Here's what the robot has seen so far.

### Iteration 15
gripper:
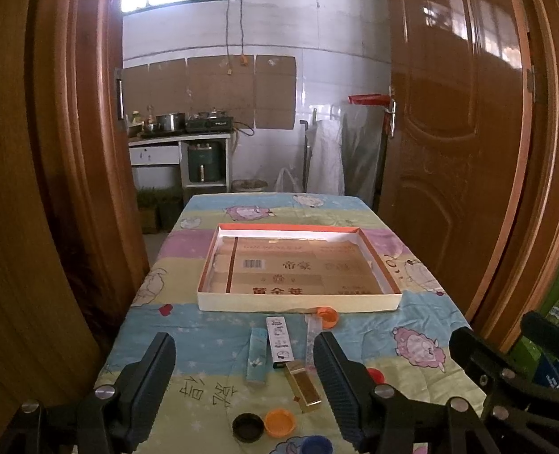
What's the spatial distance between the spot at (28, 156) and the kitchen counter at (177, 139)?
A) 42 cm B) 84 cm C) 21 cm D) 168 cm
D
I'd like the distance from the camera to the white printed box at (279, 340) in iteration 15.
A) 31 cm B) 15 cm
A

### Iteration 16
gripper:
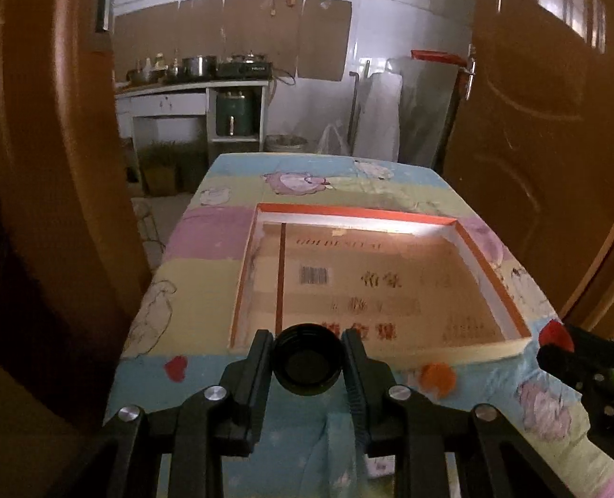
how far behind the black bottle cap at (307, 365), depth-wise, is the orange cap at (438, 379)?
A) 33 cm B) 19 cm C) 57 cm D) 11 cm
D

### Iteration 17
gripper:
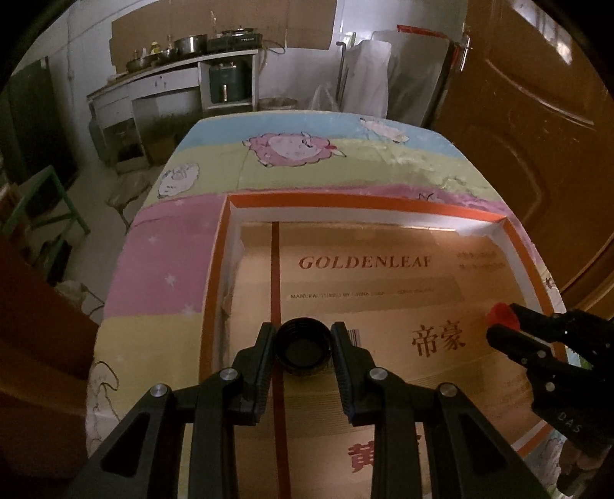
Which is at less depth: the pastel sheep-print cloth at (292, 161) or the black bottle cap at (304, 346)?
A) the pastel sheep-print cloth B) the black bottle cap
B
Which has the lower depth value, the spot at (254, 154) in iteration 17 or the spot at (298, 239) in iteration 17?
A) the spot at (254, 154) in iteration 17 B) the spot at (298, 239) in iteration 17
B

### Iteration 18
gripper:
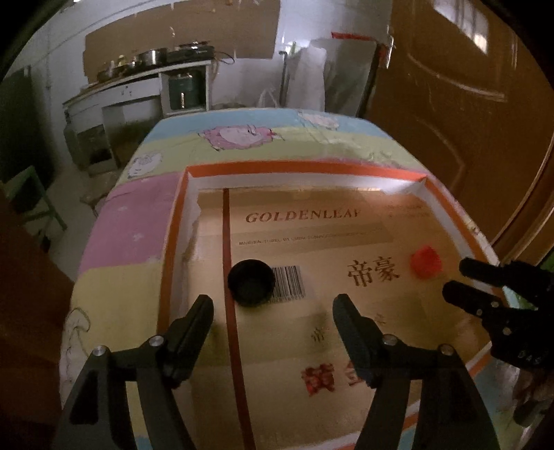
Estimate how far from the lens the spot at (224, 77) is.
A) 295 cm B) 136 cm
B
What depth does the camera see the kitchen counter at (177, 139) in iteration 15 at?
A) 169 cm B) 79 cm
A

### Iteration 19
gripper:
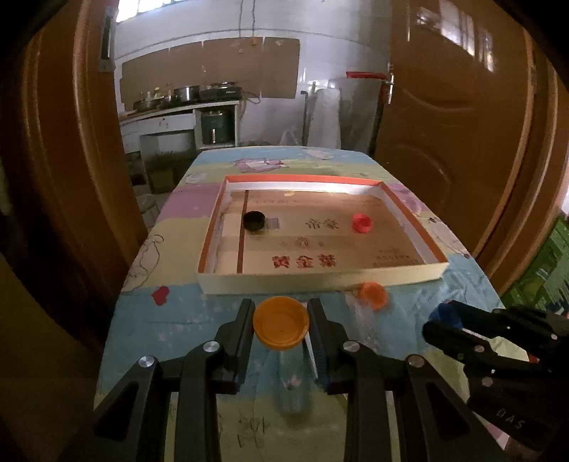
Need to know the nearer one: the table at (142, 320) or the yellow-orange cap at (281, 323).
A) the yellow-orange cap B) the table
A
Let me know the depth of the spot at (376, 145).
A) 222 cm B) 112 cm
B
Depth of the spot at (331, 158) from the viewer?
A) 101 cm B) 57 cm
B
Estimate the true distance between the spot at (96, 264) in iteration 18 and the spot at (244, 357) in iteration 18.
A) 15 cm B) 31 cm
A
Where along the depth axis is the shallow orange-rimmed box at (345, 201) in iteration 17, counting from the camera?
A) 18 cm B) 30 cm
A
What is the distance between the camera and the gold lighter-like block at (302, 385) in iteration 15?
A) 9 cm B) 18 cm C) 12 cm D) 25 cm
D
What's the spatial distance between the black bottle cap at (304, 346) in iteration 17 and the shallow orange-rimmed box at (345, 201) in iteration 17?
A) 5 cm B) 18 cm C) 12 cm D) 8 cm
C
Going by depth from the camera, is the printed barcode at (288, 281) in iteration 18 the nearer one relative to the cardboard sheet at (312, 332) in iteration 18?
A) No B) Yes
A
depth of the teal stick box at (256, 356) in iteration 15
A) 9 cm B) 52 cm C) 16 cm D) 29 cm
D
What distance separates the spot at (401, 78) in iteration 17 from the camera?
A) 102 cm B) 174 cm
A
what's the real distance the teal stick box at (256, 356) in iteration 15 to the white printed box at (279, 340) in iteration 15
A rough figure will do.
4 cm.
